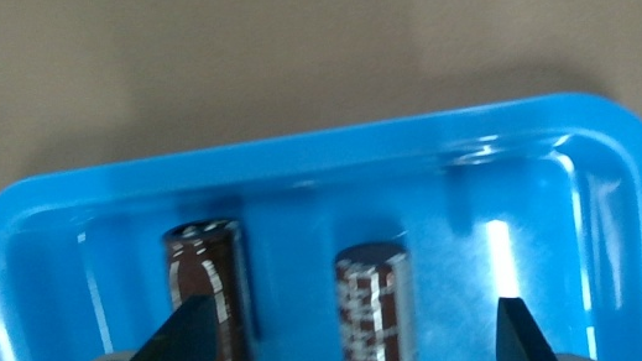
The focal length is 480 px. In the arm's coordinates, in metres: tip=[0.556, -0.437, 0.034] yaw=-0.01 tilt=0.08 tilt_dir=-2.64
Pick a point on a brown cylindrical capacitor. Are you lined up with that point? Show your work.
Brown cylindrical capacitor: at (372, 271)
Where the gripper would land: (359, 307)
Offset right in the image ≈ 0.005 m
Offset up in the image ≈ 0.014 m
Image right, in the arm's axes = (cos(yaw), sin(yaw)) = (cos(-0.01), sin(-0.01)) = (1.000, -0.010)
Image up, in the arm's axes = (-sin(yaw), cos(yaw)) = (0.010, 1.000)
Move = offset right * image right + offset up * image up = 0.005 * (1.000, -0.010) + 0.014 * (0.010, 1.000) = (0.005, 0.014) m
New position = tip + move = (0.556, -0.437) + (0.005, 0.014) = (0.561, -0.423) m
Distance to move = sqrt(0.005^2 + 0.014^2) = 0.015 m
Lined up (within 0.02 m)? 0.015 < 0.02, so yes
